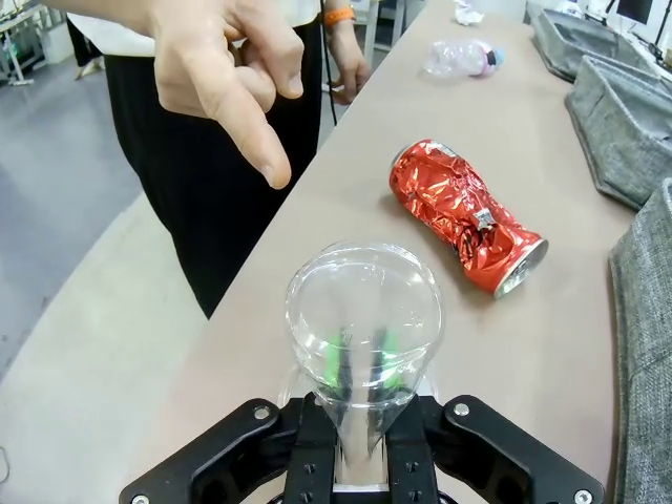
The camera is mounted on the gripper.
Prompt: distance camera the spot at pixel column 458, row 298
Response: 24.6cm or so.

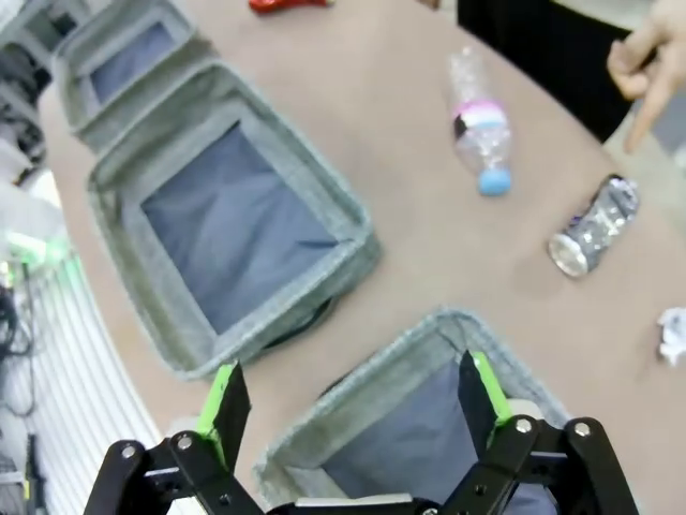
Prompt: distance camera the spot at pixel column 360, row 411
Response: 33.6cm or so.

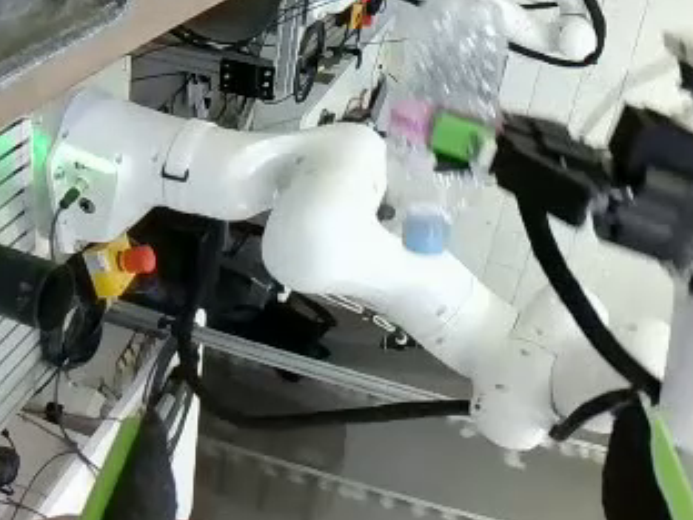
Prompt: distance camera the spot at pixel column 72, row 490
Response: 102.3cm or so.

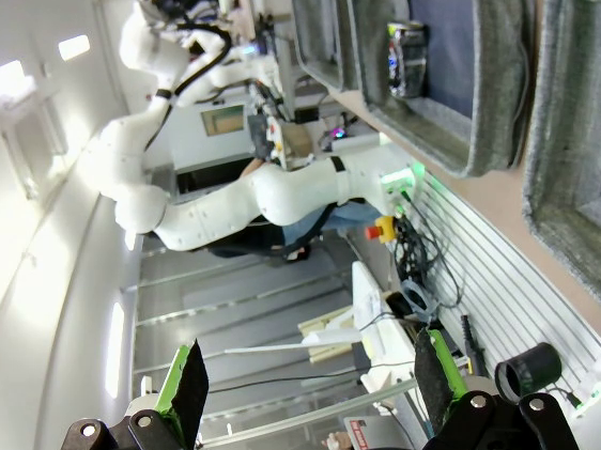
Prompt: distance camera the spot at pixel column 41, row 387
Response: 195.2cm or so.

